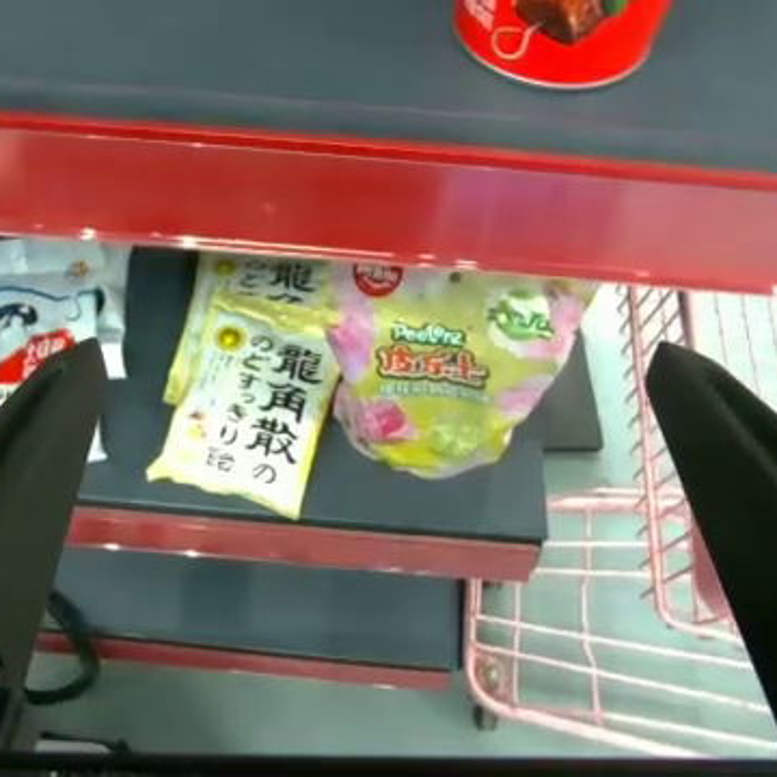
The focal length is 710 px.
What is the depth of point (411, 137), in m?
0.216
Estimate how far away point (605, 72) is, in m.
0.220
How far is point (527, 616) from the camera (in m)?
1.009
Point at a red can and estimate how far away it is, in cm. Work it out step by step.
Location: (564, 44)
Endpoints: (465, 44), (650, 44)
Size in pixels = 650 - 465 = 185 px
Real size ~ 5.6 cm
Distance from the camera = focal length * real size / size in pixels = 710 * 5.6 / 185 = 21.5 cm
